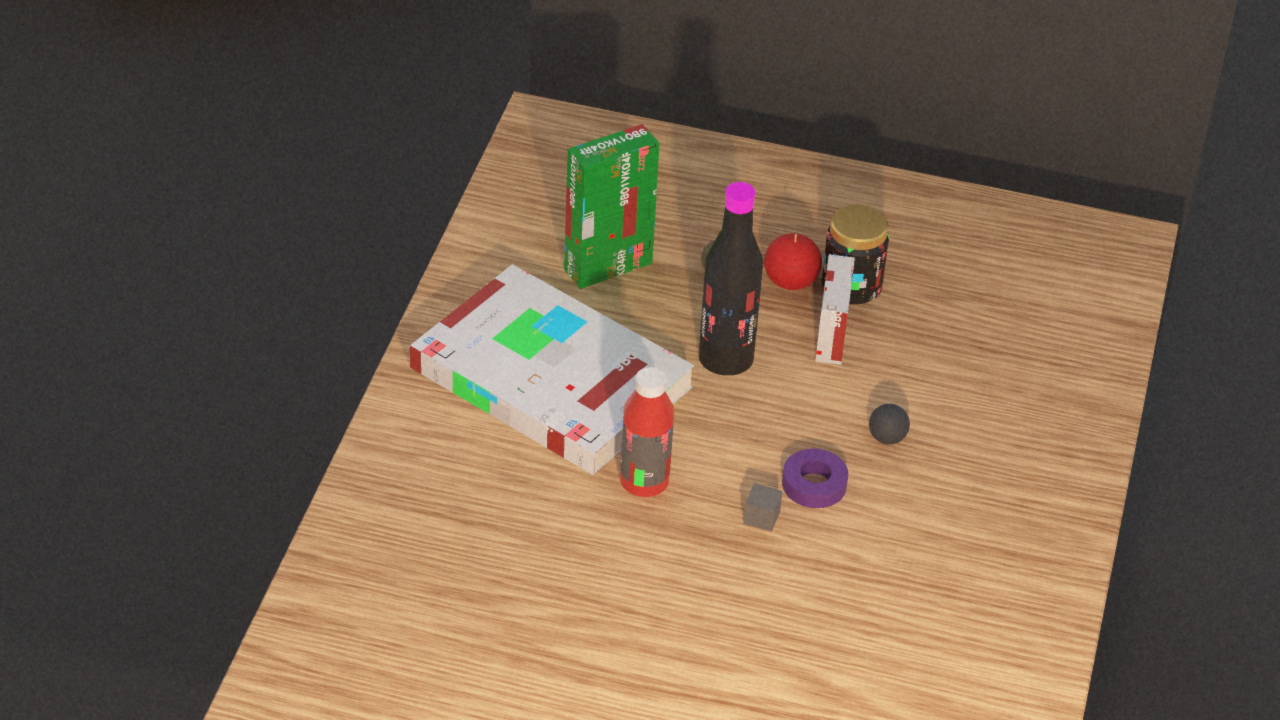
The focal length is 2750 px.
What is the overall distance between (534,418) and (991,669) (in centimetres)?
53.8

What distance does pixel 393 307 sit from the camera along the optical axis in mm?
3927

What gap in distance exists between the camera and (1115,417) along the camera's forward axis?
2.916 m

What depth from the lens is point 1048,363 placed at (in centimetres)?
297.3

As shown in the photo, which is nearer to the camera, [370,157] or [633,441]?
[633,441]

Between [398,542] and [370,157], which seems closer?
[398,542]

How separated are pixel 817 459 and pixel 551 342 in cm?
31.5

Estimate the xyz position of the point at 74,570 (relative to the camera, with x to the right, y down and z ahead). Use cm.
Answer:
(-72.7, 27.1, 354.0)

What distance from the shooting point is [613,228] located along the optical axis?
299.2 cm

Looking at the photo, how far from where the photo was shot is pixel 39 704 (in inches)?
133.05

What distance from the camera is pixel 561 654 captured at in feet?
8.685

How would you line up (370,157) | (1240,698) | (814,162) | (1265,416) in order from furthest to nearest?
(370,157) → (1265,416) → (1240,698) → (814,162)

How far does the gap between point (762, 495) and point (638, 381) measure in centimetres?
17.7

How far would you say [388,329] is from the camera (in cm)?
389.4

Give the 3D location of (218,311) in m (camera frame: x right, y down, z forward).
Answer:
(-0.598, -0.069, 3.906)

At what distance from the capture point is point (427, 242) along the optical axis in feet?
13.229

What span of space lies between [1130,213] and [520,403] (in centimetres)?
86.5
